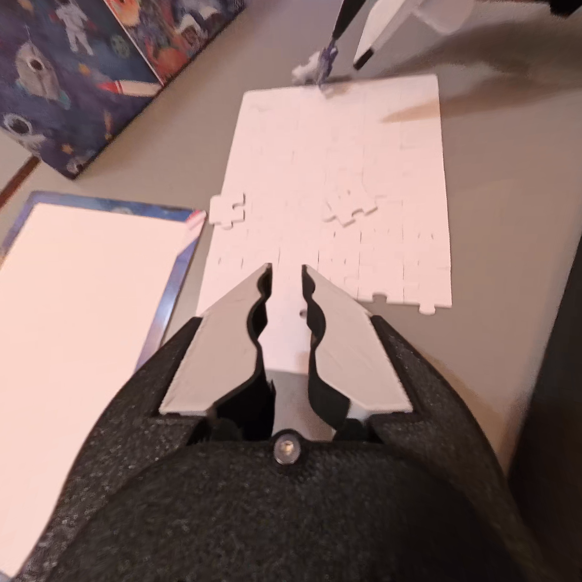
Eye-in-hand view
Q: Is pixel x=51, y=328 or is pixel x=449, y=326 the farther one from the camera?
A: Pixel x=51, y=328 sits farther back.
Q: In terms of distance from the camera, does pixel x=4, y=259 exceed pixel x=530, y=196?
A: yes
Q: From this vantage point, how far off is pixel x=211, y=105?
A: About 10.4 inches from the camera.
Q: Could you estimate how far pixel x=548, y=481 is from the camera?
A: 4.8 inches from the camera.
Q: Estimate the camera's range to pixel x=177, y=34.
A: The camera is 10.6 inches from pixel x=177, y=34.
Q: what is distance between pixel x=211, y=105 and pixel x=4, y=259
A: Around 10.4 inches, point to point.
